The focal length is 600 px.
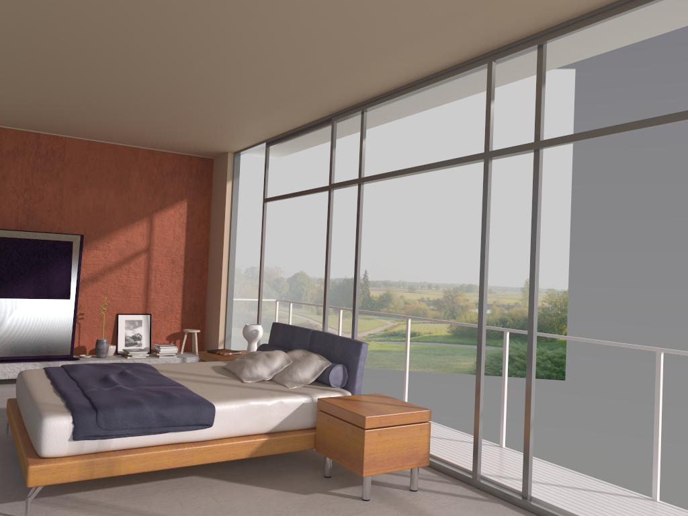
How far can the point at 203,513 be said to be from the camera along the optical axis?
3603mm

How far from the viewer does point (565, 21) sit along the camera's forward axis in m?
3.80

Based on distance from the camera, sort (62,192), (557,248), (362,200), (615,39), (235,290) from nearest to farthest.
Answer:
1. (615,39)
2. (362,200)
3. (62,192)
4. (557,248)
5. (235,290)

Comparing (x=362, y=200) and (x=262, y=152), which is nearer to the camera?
(x=362, y=200)

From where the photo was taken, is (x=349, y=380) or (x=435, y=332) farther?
(x=435, y=332)

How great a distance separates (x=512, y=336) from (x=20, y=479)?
2226 cm

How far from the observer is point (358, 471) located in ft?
12.8

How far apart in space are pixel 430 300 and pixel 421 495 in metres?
20.9

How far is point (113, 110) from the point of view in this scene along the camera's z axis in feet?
21.2

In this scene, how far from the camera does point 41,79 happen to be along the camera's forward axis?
5.49 meters

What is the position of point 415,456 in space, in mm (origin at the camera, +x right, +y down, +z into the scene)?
(491, 1362, 4087)

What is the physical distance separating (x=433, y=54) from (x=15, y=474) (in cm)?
423

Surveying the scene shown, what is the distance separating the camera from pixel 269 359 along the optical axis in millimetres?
5095

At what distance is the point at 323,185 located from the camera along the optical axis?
83.6 feet

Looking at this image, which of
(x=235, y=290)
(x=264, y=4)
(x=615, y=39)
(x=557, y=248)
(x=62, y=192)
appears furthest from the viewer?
(x=235, y=290)

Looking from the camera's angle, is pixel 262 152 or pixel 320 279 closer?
pixel 262 152

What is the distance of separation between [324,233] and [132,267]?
17277 millimetres

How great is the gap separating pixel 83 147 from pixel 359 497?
20.3 ft

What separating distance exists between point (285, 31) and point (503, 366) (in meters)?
3.22

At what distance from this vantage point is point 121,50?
4.65m

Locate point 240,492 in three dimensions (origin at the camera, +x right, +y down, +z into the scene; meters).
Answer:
(-0.69, 1.56, 3.98)

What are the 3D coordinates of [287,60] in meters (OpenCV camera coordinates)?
(-0.45, -1.56, 4.73)

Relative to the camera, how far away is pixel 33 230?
7.63 m
